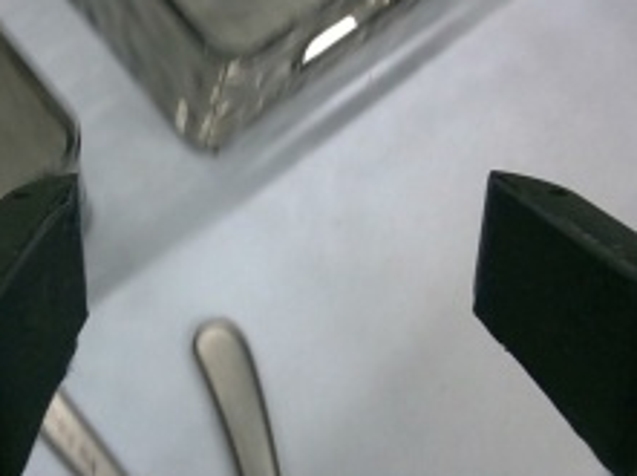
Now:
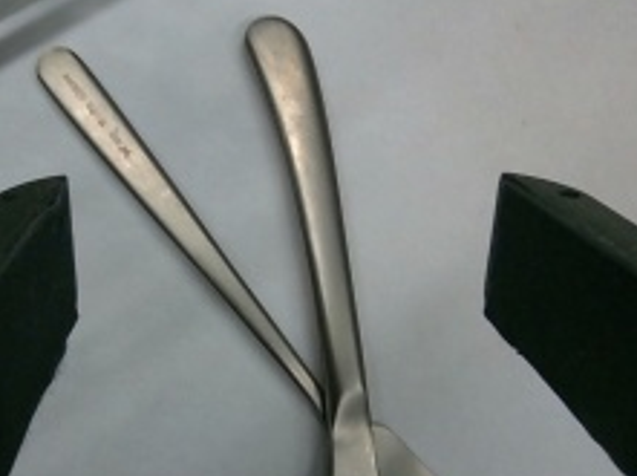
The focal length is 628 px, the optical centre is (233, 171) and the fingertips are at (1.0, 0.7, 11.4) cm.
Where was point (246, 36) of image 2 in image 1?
[194, 339]
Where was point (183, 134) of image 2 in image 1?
[142, 439]
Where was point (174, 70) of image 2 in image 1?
[133, 376]
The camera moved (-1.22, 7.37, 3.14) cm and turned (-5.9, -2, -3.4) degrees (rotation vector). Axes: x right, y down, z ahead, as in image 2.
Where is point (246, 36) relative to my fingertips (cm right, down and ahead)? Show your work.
Same point in image 1: (194, 339)
Lens distortion: small
Corrected for the turn = (194, 339) rotated by (5.9, 2, 3.4) degrees = (209, 269)
Disparity in y = 269 - 36 = 233 px
Pixels from centre = 269 - 171 = 98 px
Depth = (focal length * move down - pixels from centre * move ahead) / disparity = (628 * 7.37 - 98 * 3.14) / 233 = (4628.36 - 307.72) / 233 = 4320.64 / 233 = 18.5 cm
Right of the camera = (x - centre x) * depth / focal length = (246 - 233) * 18.5 / 628 = 0.4 cm
Down from the camera = (y - centre y) * depth / focal length = (36 - 171) * 18.5 / 628 = -4.0 cm
From the fingertips = (right, down, depth) - fingertips = (0.4, -4.0, 18.5) - (1.0, 0.7, 11.4) = (-0.6, -4.7, 7.1) cm
Would the fingertips close on that exact spot? no
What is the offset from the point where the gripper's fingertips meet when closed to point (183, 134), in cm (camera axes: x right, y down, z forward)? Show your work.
Same point in image 1: (142, 439)
Lens distortion: small
Corrected for the turn = (142, 439) rotated by (5.9, 2, 3.4) degrees = (154, 360)
Disparity in y = 360 - 134 = 226 px
Pixels from centre = 360 - 171 = 189 px
Depth = (focal length * move down - pixels from centre * move ahead) / disparity = (628 * 7.37 - 189 * 3.14) / 226 = (4628.36 - 593.46) / 226 = 4034.9 / 226 = 17.9 cm
Right of the camera = (x - centre x) * depth / focal length = (183 - 233) * 17.9 / 628 = -1.4 cm
Down from the camera = (y - centre y) * depth / focal length = (134 - 171) * 17.9 / 628 = -1.1 cm
From the fingertips = (right, down, depth) - fingertips = (-1.4, -1.1, 17.9) - (1.0, 0.7, 11.4) = (-2.4, -1.8, 6.5) cm
Would the fingertips close on that exact spot? no
